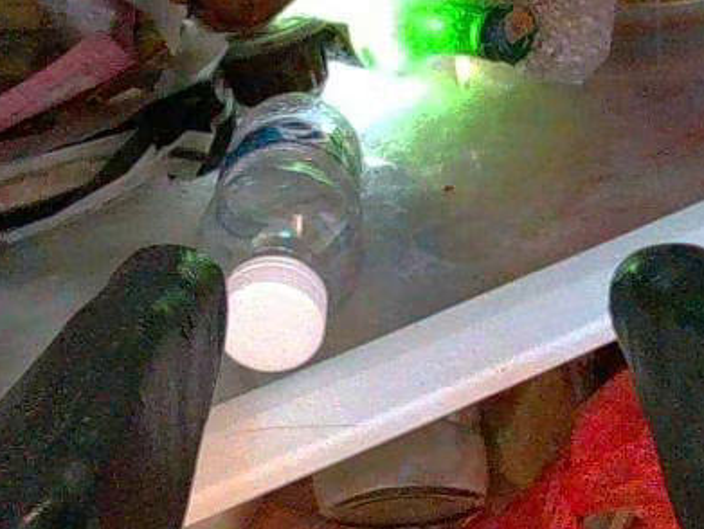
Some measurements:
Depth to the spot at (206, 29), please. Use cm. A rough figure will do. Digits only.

37

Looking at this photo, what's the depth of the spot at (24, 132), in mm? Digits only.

357

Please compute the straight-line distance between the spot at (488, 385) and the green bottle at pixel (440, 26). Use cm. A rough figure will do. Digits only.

26

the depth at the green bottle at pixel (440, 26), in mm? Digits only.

401

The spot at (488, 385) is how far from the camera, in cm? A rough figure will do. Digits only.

20

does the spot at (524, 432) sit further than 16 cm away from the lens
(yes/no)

yes

